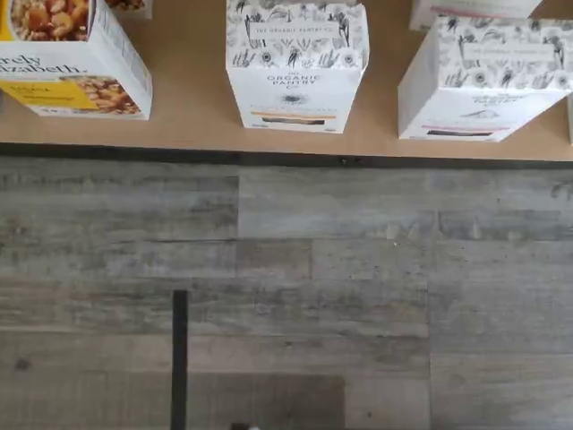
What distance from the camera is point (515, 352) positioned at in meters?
0.683

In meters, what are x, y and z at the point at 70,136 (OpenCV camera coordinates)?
(-0.265, -0.104, 0.643)

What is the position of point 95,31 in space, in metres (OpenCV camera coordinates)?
(-0.166, -0.161, 0.455)

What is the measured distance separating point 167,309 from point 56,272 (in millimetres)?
150

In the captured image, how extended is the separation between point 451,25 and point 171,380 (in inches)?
20.17

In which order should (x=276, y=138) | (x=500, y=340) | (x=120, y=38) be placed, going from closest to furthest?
(x=120, y=38)
(x=276, y=138)
(x=500, y=340)

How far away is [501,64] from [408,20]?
0.230 meters

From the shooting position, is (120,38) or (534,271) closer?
(120,38)

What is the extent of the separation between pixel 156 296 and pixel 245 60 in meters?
0.351

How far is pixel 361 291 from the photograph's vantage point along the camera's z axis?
693 millimetres

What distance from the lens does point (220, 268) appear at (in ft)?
2.283

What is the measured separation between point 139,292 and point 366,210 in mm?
312

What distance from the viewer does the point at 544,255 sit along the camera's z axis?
70.0 centimetres

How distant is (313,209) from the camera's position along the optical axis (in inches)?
27.84

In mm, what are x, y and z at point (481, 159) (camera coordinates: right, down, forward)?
(228, -79, 659)

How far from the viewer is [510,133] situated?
60.0 centimetres

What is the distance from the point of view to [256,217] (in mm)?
705

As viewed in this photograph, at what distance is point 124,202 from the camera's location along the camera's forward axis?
707 mm

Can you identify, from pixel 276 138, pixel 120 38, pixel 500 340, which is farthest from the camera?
pixel 500 340

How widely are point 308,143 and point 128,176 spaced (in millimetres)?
246

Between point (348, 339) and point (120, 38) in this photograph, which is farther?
point (348, 339)

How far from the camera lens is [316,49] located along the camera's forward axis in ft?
1.519

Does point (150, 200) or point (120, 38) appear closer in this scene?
point (120, 38)
